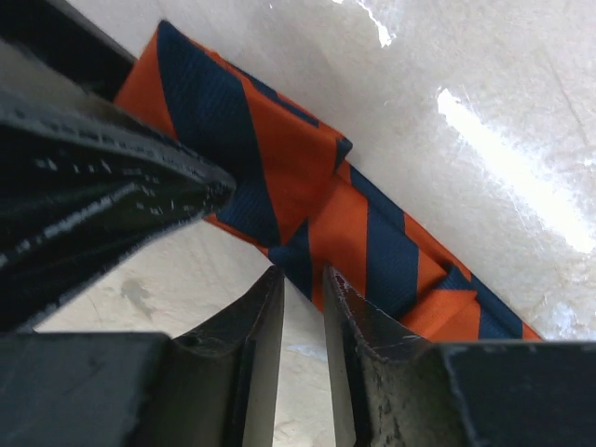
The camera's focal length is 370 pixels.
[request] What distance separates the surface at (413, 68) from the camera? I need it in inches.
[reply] Close to 5.1 in.
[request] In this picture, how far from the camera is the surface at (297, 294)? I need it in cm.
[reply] The camera is 16.2 cm from the surface at (297, 294).
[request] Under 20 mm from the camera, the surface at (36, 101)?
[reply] no
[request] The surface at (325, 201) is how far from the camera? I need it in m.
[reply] Its depth is about 0.140 m.
